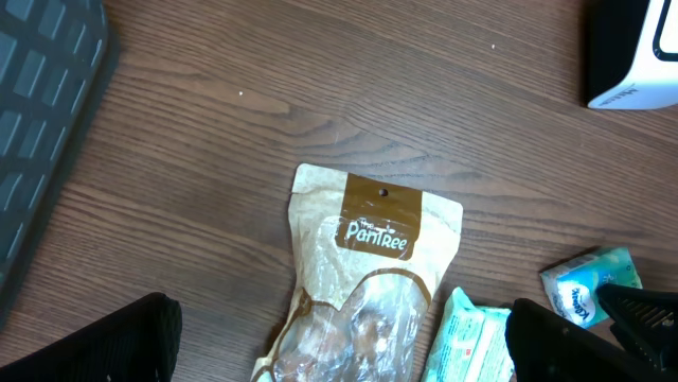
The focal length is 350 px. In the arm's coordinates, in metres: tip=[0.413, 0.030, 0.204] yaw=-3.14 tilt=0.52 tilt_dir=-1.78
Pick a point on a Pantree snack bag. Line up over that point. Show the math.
Pantree snack bag: pixel (375, 228)
Going straight down, the gripper lands at: (312, 245)
Offset right in the image ≈ 0.051 m
Offset up in the image ≈ 0.013 m
Image right, in the arm's axes = (cos(yaw), sin(yaw)) = (cos(-3.14), sin(-3.14)) = (-1.000, -0.002)
Image up, in the arm's axes = (-sin(yaw), cos(yaw)) = (0.002, -1.000)
Move = offset right × image right + offset up × image up = 0.051 × (-1.000, -0.002) + 0.013 × (0.002, -1.000) = (-0.051, -0.013) m
New position = tip + move = (0.413, 0.030) + (-0.051, -0.013) = (0.362, 0.017) m
Length of the move = √((-0.051)² + (-0.013)²) = 0.053 m
Lined up before the move (within 0.02 m)? 0.053 ≥ 0.02, so no
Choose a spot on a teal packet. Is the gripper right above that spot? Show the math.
Teal packet: pixel (573, 280)
Going straight down, the gripper lands at: (312, 245)
Offset right in the image ≈ 0.230 m
Offset up in the image ≈ -0.032 m
Image right, in the arm's axes = (cos(yaw), sin(yaw)) = (cos(-3.14), sin(-3.14)) = (-1.000, -0.002)
Image up, in the arm's axes = (-sin(yaw), cos(yaw)) = (0.002, -1.000)
Move = offset right × image right + offset up × image up = 0.230 × (-1.000, -0.002) + (-0.032) × (0.002, -1.000) = (-0.230, 0.032) m
New position = tip + move = (0.413, 0.030) + (-0.230, 0.032) = (0.183, 0.062) m
Length of the move = √((-0.230)² + 0.032²) = 0.232 m
Lined up (within 0.02 m)? 0.232 ≥ 0.02, so no
